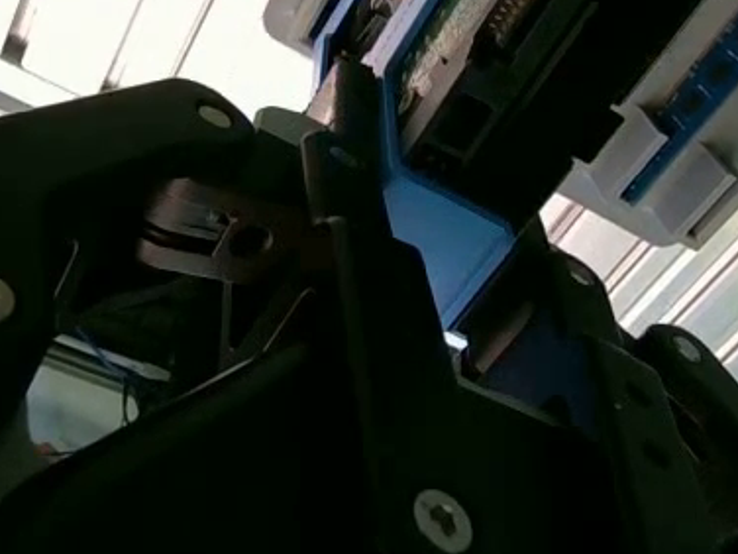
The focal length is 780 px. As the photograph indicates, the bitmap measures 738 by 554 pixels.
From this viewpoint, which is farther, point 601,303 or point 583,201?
point 583,201

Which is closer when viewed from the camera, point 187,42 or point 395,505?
point 395,505

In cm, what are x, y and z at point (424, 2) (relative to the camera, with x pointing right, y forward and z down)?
(1.1, 14.6, -5.3)

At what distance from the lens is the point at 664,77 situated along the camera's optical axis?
0.982 feet

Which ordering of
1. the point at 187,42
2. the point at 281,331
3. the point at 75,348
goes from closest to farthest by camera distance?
the point at 281,331, the point at 187,42, the point at 75,348

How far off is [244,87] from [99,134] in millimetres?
222

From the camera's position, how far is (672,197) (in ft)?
1.060

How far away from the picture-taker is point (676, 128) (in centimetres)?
29.3

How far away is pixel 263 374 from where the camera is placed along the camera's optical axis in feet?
0.266

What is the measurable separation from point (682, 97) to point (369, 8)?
0.488ft

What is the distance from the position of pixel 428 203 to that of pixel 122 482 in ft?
0.232

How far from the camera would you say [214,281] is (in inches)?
4.36

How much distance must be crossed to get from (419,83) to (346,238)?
50mm

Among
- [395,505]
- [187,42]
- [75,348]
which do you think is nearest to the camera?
[395,505]

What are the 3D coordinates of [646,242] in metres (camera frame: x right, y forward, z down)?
(0.127, 0.357, -0.016)

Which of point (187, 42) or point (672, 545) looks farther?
point (187, 42)

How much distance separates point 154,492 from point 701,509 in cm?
5.6

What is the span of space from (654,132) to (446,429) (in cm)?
25.0

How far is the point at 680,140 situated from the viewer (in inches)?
11.38

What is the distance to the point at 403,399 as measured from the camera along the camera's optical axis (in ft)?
0.251

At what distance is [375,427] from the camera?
72mm

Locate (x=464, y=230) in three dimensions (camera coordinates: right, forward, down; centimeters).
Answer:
(1.5, 12.5, -0.8)

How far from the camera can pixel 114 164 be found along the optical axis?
91 mm
